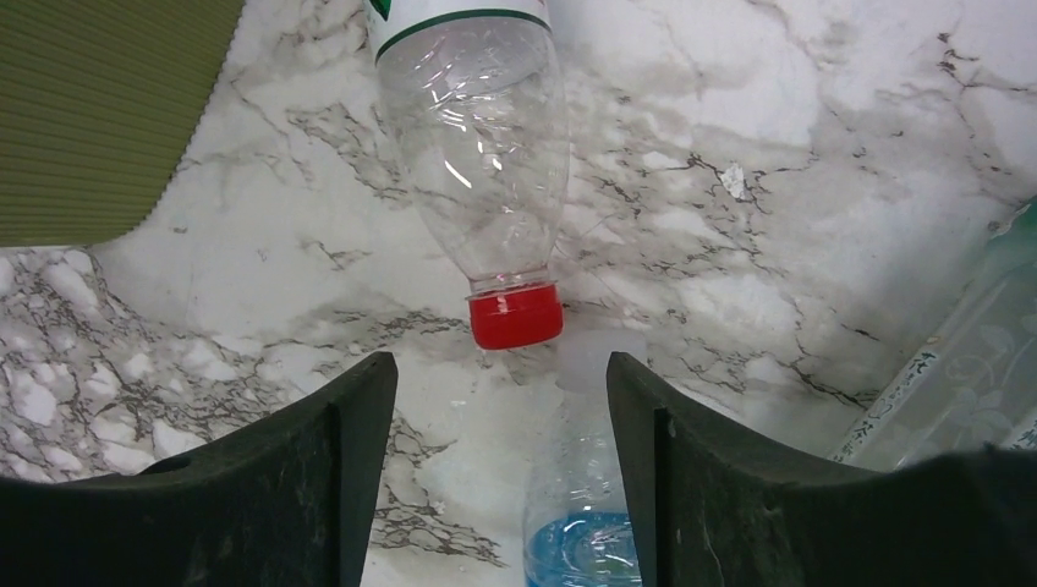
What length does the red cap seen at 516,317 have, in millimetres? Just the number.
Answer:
32
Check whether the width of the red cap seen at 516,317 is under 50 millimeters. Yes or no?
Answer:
Yes.
